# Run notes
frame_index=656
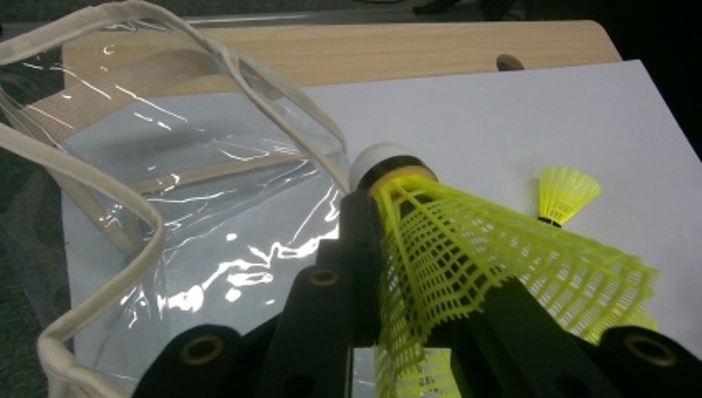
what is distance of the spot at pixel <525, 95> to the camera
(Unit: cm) 48.2
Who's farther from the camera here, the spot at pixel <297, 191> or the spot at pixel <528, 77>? spot at pixel <528, 77>
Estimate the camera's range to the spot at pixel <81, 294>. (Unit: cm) 27.3
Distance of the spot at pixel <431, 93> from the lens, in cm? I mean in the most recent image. 43.6
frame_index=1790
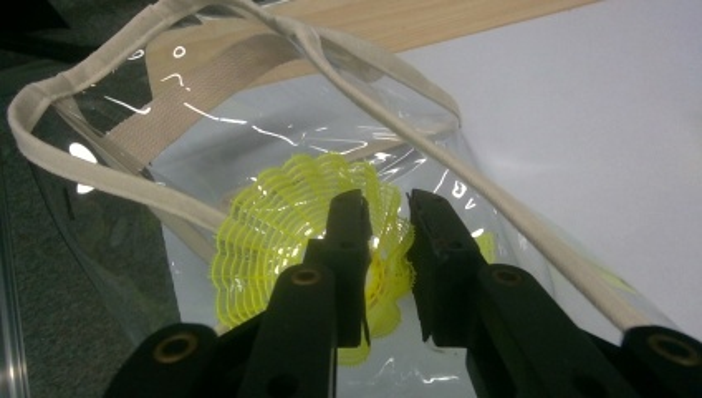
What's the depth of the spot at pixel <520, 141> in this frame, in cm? 30.2
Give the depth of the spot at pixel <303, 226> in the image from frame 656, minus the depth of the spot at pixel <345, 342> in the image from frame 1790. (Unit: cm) 25.9
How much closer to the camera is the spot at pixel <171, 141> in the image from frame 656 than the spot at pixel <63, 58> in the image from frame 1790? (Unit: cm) 75.9
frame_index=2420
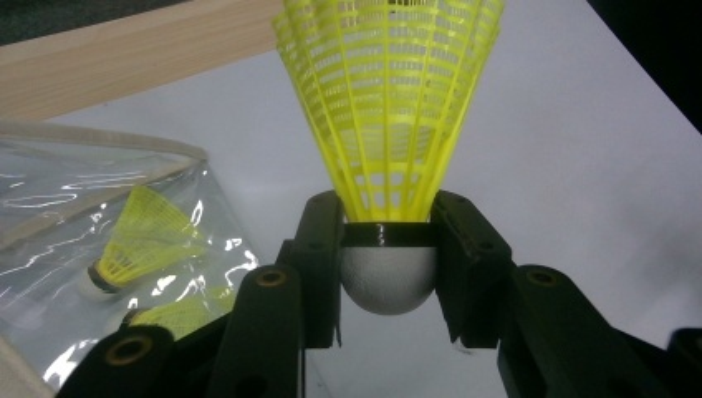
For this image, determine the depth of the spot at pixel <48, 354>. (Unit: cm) 24.2
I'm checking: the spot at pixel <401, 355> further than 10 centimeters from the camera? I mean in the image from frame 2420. Yep.
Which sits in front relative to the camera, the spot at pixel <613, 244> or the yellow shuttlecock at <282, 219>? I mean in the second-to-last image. yellow shuttlecock at <282, 219>
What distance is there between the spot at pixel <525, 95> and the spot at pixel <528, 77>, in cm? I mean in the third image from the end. 3.5
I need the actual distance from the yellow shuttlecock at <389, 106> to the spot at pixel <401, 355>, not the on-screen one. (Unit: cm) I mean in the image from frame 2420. 26.8
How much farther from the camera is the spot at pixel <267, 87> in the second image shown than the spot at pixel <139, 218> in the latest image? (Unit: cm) 7.0
